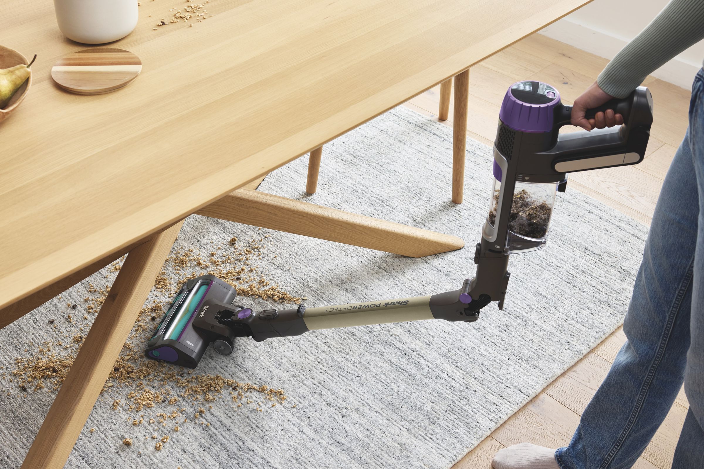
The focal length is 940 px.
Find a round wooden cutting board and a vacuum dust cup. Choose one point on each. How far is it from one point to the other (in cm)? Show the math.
Round wooden cutting board: pixel (96, 70), depth ≈ 159.1 cm
Vacuum dust cup: pixel (523, 214), depth ≈ 159.0 cm
Offset in the image plane ≈ 76.3 cm
Depth offset = 159.1 − 159.0 = 0.1 cm
Total distance = √(offset in the image plane² + depth offset²) = √(76.3² + 0.1²) = 76.3 cm
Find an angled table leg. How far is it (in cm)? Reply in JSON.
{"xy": [329, 223], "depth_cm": 222.1}
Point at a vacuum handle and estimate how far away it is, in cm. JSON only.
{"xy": [605, 138], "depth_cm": 144.2}
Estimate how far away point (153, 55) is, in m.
1.65
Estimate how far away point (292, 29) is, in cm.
172.1
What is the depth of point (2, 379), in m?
2.06
